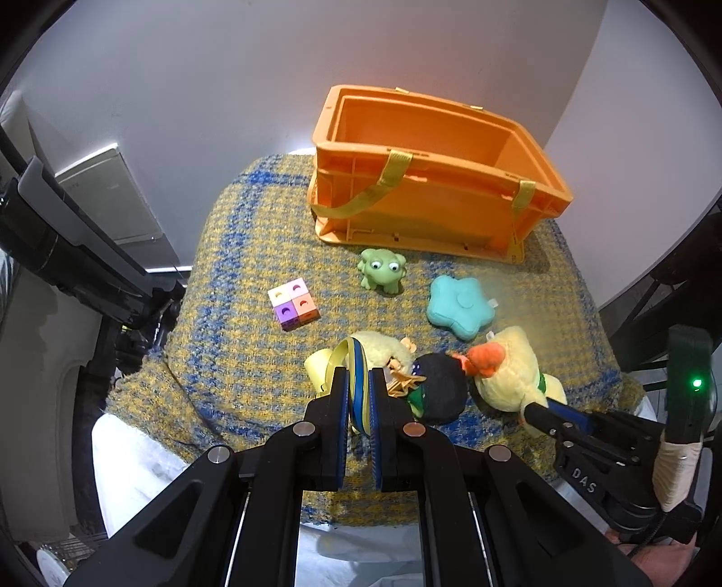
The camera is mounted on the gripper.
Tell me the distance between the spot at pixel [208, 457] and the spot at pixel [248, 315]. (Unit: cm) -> Around 23.6 centimetres.
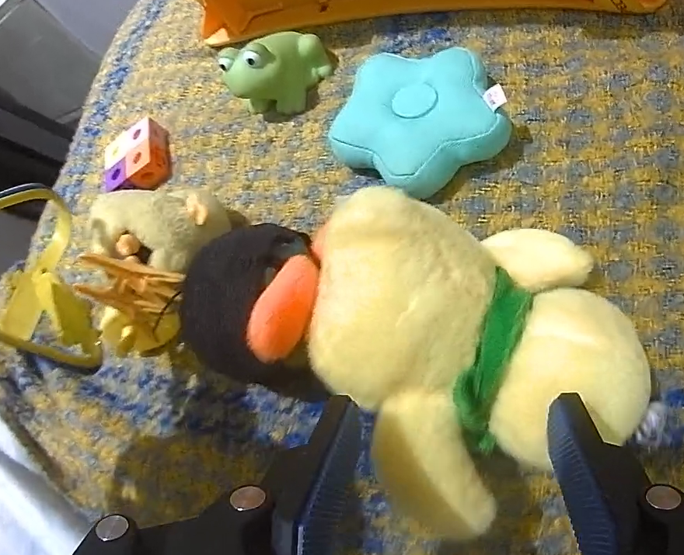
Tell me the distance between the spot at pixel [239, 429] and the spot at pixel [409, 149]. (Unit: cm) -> Around 12.1 centimetres.
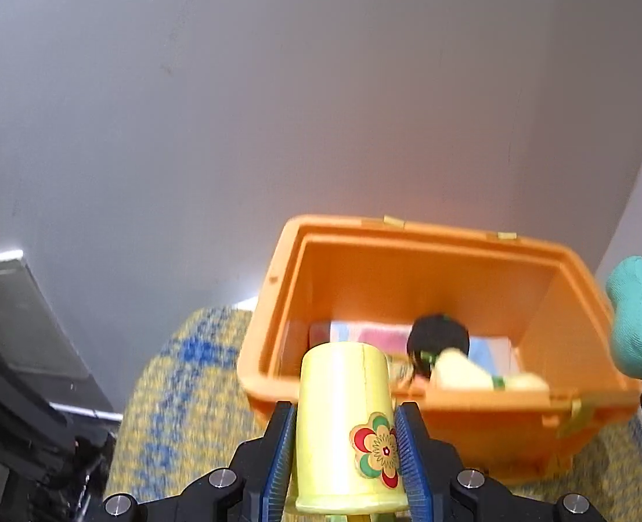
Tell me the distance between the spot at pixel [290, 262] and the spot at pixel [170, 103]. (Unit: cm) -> Around 21.7 centimetres.
